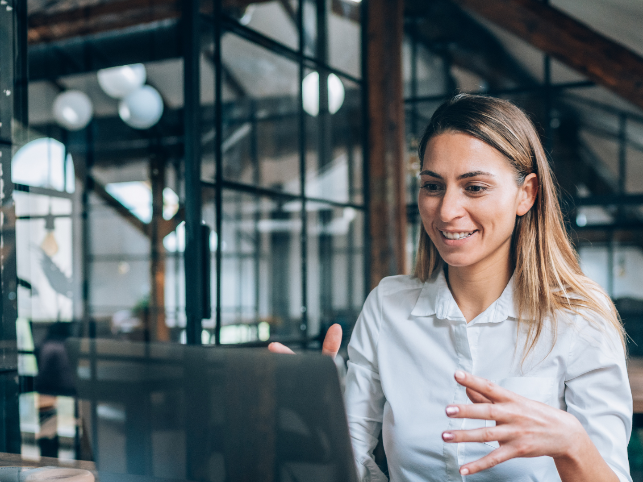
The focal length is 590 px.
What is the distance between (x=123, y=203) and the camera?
349 inches

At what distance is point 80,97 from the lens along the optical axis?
16.2 feet

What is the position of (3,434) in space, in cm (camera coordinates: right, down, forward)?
(-96, 59, 179)

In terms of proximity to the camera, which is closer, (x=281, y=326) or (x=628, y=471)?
(x=628, y=471)

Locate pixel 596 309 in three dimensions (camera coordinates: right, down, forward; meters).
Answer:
(0.54, 0.13, 1.15)

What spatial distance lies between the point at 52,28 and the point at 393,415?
4367 millimetres

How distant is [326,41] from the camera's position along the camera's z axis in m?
4.24

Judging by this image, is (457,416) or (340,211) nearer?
(457,416)

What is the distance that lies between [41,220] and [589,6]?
184 inches

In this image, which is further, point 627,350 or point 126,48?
point 126,48

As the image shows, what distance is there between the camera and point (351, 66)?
15.1 ft

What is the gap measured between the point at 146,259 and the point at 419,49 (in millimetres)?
5662

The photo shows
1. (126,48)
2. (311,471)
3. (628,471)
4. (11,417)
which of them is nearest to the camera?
(311,471)

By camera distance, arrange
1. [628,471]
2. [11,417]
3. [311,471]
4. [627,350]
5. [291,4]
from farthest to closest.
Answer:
[291,4]
[11,417]
[627,350]
[628,471]
[311,471]

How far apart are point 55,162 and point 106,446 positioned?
4.73m

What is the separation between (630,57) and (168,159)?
6.08 m

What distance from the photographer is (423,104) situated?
213 inches

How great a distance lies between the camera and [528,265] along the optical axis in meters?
1.24

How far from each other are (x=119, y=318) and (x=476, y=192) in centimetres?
707

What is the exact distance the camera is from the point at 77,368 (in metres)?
0.87

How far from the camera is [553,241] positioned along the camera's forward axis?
4.08 feet

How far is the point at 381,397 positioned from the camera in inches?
52.8

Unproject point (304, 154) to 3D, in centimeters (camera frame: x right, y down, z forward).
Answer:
(-11, -56, 382)
